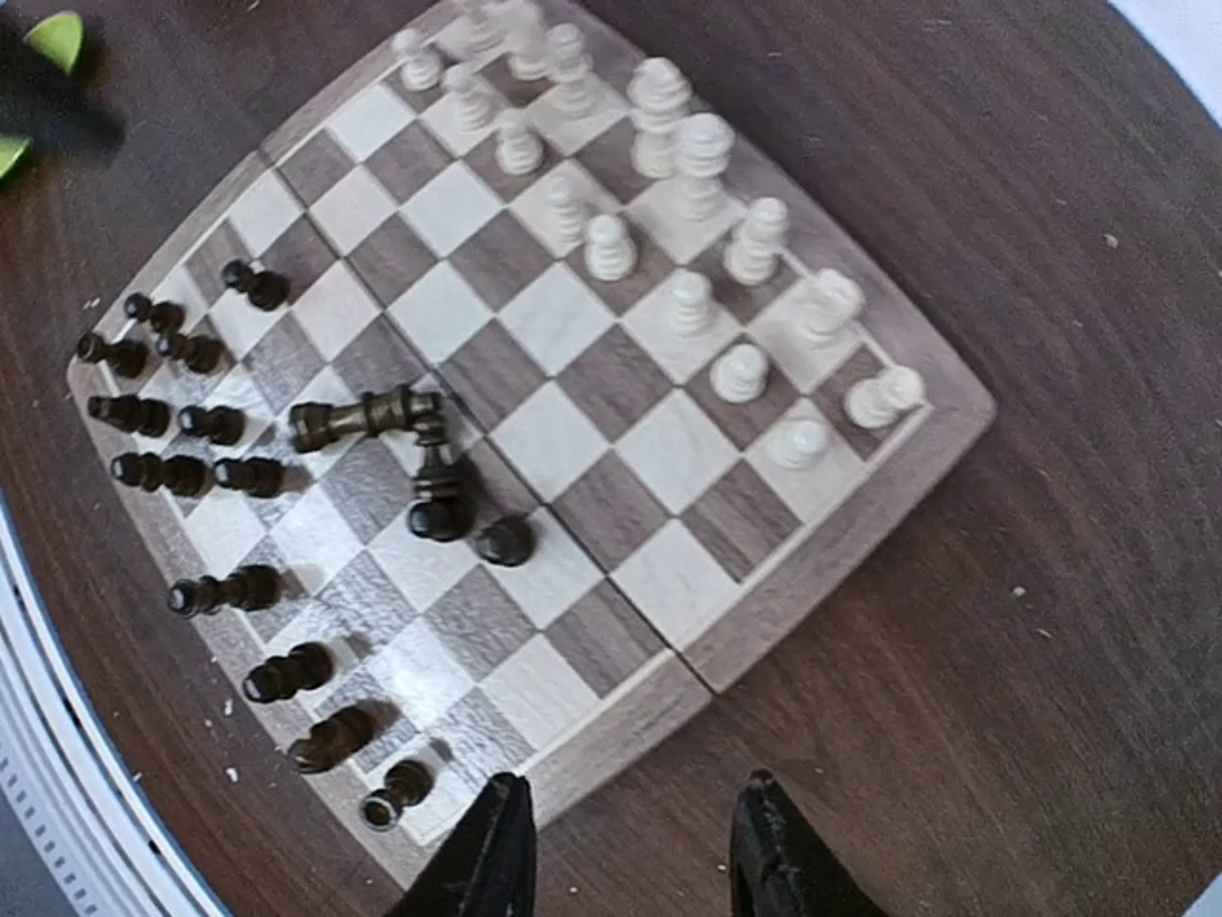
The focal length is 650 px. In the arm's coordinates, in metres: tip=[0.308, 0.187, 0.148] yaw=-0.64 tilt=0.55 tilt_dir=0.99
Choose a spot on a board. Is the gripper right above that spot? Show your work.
Board: at (684, 553)
Going straight down, the gripper lands at: (642, 667)
Offset right in the image ≈ 0.015 m
Offset up in the image ≈ 0.037 m
Image right, in the arm's axes = (cos(yaw), sin(yaw)) = (cos(-0.64), sin(-0.64)) = (0.802, -0.597)
Image up, in the arm's axes = (-sin(yaw), cos(yaw)) = (0.597, 0.802)
Move = offset right × image right + offset up × image up = 0.015 × (0.802, -0.597) + 0.037 × (0.597, 0.802) = (0.034, 0.021) m
Target = tip + move = (0.308, 0.187) + (0.034, 0.021) = (0.342, 0.208) m
Distance to move = √(0.034² + 0.021²) = 0.040 m
Lined up (within 0.02 m)? 0.040 ≥ 0.02, so no
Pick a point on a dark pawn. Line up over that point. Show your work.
Dark pawn: at (308, 667)
Going straight down, the gripper lands at: (642, 667)
Offset right in the image ≈ -0.114 m
Offset up in the image ≈ -0.003 m
Image right, in the arm's axes = (cos(yaw), sin(yaw)) = (cos(-0.64), sin(-0.64)) = (0.802, -0.597)
Image up, in the arm's axes = (-sin(yaw), cos(yaw)) = (0.597, 0.802)
Move = offset right × image right + offset up × image up = -0.114 × (0.802, -0.597) + (-0.003) × (0.597, 0.802) = (-0.093, 0.066) m
Target = tip + move = (0.308, 0.187) + (-0.093, 0.066) = (0.215, 0.253) m
Distance to move = √((-0.093)² + 0.066²) = 0.114 m
Lined up before moving (within 0.02 m)? 0.114 ≥ 0.02, so no
